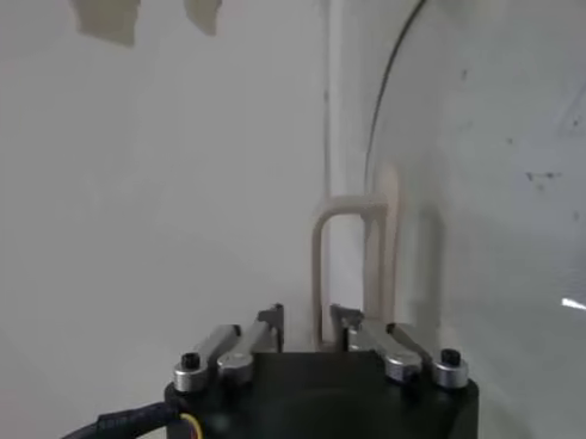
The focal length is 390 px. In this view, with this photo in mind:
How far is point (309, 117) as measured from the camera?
57.1 cm

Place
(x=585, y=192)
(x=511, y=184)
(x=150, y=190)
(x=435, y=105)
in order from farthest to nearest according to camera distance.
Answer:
(x=150, y=190) → (x=435, y=105) → (x=511, y=184) → (x=585, y=192)

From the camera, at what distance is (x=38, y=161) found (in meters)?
0.557

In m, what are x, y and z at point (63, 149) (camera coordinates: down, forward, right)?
(-0.100, 0.555, -0.330)

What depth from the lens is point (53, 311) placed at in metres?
0.614

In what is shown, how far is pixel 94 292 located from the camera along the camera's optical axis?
24.06 inches

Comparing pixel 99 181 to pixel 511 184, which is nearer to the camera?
pixel 511 184

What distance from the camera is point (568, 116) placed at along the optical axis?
117 millimetres

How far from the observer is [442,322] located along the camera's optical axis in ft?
0.689

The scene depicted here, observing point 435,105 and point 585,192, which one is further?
point 435,105

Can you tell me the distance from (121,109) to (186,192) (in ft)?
0.482

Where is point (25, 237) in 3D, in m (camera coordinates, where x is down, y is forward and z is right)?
(0.028, 0.583, -0.405)

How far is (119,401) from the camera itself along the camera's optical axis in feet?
2.167

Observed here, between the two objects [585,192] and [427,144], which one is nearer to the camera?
[585,192]

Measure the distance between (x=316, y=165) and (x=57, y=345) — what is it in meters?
0.510

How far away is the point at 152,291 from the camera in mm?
617

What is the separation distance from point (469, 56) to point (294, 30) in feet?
1.392

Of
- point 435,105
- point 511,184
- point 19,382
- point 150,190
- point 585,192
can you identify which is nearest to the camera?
point 585,192

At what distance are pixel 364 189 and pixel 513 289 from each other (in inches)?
8.89

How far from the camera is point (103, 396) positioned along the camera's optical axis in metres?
0.656

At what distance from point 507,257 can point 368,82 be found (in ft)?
0.766

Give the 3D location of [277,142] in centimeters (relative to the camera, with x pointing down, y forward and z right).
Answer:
(-11.3, 57.7, -2.3)

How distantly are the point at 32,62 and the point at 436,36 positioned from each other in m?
0.550
